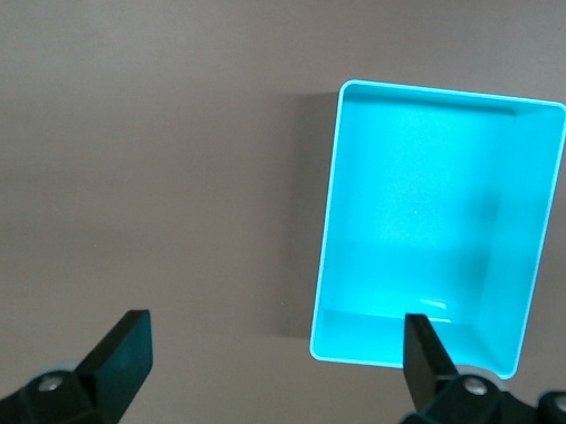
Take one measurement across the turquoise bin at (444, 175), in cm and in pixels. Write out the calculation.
Actual size ~ 25.7 cm
Edge pixels: (326, 217), (543, 243)
Apparent size = sqrt((543 - 326)**2 + (243 - 217)**2) = 219 px
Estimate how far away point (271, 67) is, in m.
0.549
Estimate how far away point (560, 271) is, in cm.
58.0
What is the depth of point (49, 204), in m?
0.581
